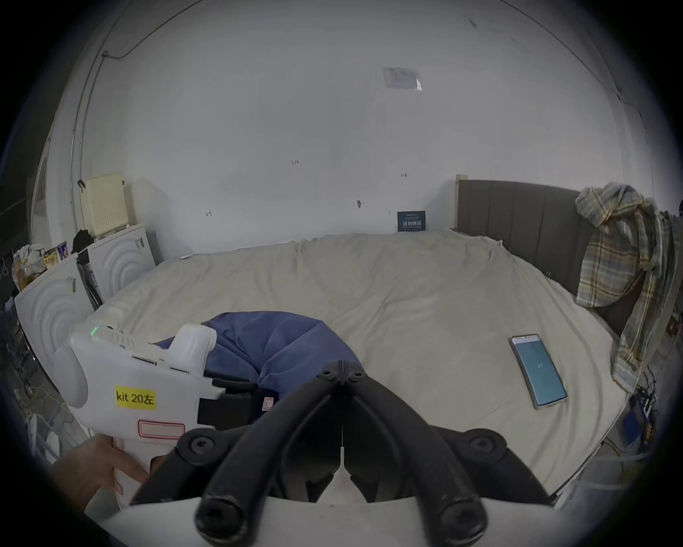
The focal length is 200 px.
closer one? the surface at (x=394, y=179) / the surface at (x=165, y=318)
the surface at (x=165, y=318)
Camera distance of the surface at (x=456, y=183)?
0.984 m
Quick sanity check: the surface at (x=168, y=284) more than 0.3 m out from the camera?
yes
So which is further, the surface at (x=237, y=366) or the surface at (x=423, y=318)?
the surface at (x=423, y=318)
Any idea how far the surface at (x=394, y=179) is from the surface at (x=423, y=318)?
0.912 m
What is the true 3D distance from the surface at (x=375, y=203) to the surface at (x=165, y=318)?
1.118 m
